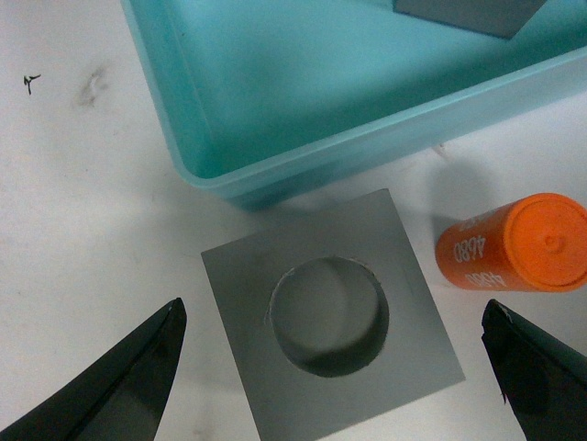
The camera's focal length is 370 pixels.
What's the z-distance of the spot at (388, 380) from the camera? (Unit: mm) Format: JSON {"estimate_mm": 149}
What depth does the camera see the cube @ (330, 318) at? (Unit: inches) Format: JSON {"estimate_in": 6.6}
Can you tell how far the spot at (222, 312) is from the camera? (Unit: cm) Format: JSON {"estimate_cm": 15.5}
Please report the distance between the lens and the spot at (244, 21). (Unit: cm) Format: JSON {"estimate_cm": 26.4}
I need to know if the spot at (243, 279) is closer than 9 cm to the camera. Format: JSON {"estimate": false}
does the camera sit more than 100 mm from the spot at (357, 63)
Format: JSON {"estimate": true}
